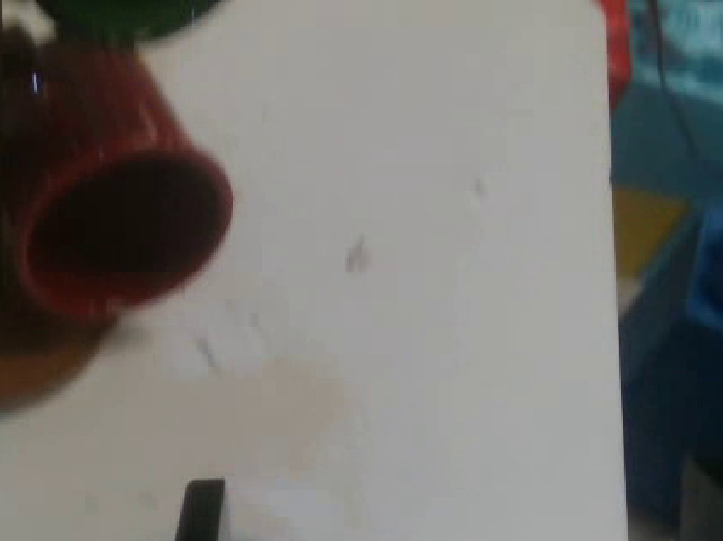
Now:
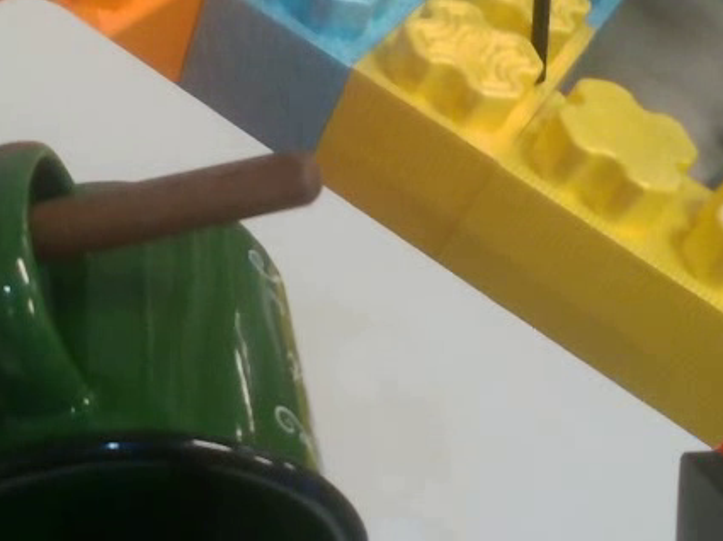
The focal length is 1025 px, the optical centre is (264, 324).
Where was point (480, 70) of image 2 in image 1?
out of view
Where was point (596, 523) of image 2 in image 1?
[420, 39]
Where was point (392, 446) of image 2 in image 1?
[259, 31]
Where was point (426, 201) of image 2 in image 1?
out of view
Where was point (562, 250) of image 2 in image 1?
out of view
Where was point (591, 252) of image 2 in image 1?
out of view
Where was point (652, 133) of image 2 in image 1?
out of view
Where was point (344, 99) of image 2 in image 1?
out of view
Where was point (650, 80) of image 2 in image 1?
out of view
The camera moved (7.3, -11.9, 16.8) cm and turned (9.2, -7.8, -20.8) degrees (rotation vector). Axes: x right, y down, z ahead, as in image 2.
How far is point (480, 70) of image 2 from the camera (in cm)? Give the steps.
Match in image 1: out of view, so can't triangulate
Depth ~ 91.2 cm
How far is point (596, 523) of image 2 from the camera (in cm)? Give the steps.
Match in image 1: (420, 39)
Lens distortion: small
With the camera's turn undone = (420, 39) rotated by (-9.2, 7.8, 20.8) degrees = (621, 299)
Disparity in y = 299 - 523 = -224 px
Pixels from centre = 299 - 324 = -25 px
Depth = (focal length * move down - pixels from centre * move ahead) / disparity = (1025 * (-11.9) - (-25) * 16.8) / (-224) = (-12197.5 - (-420)) / (-224) = -11777.5 / (-224) = 52.6 cm
